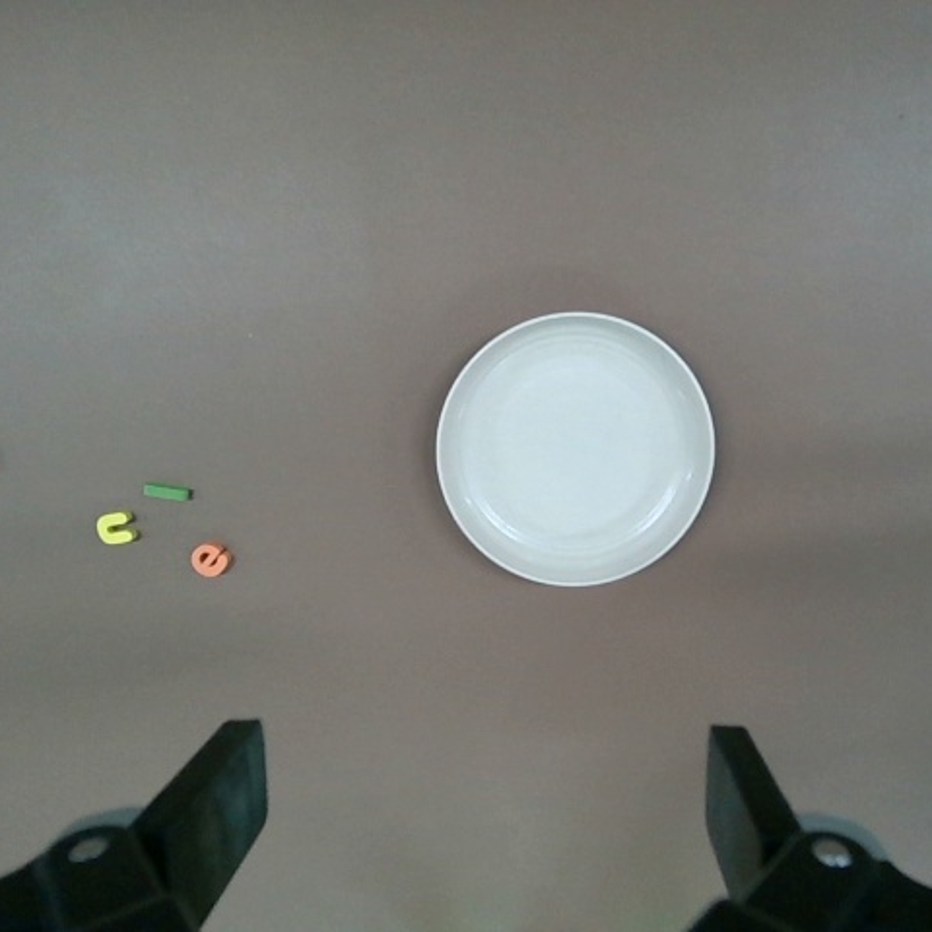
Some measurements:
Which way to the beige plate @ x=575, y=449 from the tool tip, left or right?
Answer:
right
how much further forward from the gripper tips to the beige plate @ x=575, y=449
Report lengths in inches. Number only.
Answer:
15.6
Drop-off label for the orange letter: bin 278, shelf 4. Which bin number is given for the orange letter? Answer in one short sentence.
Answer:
The orange letter should go in bin 278.
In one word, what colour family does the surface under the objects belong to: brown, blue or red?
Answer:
Brown
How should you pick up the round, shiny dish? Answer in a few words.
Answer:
Gently, gripping it by the rim.
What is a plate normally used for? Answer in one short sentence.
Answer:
It is used for serving and holding food.
